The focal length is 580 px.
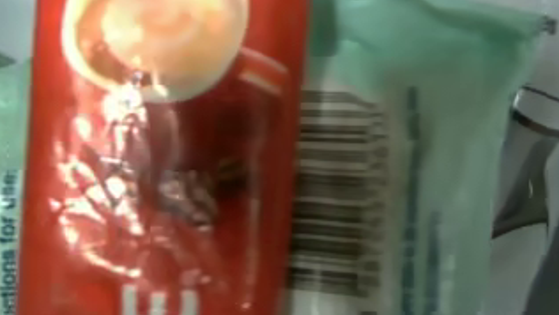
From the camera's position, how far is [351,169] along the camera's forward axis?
0.202ft

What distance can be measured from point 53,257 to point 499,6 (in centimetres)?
5.6

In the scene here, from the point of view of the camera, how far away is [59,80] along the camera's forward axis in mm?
56

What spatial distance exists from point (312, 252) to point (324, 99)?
16mm

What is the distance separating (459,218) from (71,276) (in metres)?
0.041

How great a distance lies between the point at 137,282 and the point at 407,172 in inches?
1.19

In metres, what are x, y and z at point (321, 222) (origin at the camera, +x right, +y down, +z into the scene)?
(0.004, 0.007, 0.062)

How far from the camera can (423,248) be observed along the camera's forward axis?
0.205ft

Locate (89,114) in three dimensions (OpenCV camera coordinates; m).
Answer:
(-0.018, -0.004, 0.055)

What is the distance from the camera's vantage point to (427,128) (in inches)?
2.46

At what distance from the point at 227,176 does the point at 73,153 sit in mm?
15

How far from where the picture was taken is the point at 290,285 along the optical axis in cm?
6.1

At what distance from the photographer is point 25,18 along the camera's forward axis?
0.078 metres

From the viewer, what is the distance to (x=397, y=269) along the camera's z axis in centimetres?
6.2

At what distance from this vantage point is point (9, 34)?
3.09 inches

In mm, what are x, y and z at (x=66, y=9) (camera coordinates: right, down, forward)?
(-21, -15, 56)

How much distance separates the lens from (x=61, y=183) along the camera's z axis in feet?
0.181

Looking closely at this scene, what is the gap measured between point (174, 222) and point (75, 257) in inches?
0.41
